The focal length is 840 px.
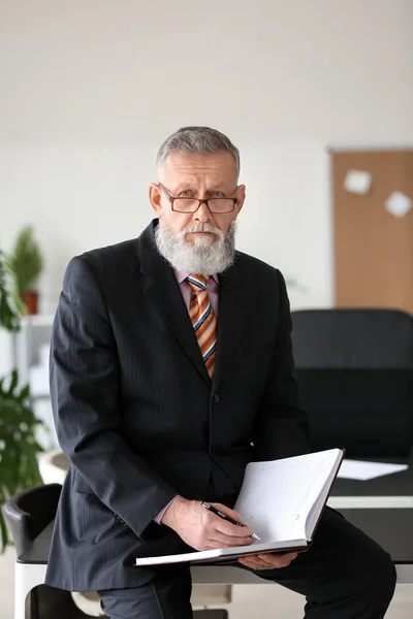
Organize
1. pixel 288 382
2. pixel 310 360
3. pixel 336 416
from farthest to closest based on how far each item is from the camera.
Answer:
pixel 310 360
pixel 336 416
pixel 288 382

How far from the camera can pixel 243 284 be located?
1.85 meters

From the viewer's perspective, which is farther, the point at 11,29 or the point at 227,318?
the point at 11,29

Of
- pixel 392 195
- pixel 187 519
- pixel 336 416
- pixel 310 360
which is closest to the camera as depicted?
pixel 187 519

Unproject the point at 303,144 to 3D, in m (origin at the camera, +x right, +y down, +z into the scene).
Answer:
(0.60, -1.02, 5.15)

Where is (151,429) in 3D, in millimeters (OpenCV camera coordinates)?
(-110, 240, 1667)

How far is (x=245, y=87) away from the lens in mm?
5176

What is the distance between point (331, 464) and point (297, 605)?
1.85 meters

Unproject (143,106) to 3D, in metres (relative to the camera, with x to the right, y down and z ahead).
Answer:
(-0.39, -1.26, 5.20)

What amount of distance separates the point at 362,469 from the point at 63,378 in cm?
98

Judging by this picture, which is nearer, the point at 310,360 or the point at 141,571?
the point at 141,571

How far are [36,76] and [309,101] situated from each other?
5.58 ft

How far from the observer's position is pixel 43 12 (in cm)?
519

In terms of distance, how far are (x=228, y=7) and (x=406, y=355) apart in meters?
2.57

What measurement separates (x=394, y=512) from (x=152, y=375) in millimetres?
709

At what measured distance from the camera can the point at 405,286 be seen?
517cm

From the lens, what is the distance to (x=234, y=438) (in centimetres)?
173

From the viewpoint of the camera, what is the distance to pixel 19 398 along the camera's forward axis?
137 inches

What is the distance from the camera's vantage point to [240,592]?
3322mm

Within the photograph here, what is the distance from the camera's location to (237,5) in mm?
5176

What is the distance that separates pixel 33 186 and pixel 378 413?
11.2ft

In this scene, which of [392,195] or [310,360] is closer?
[310,360]

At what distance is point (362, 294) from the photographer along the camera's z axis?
17.0 ft
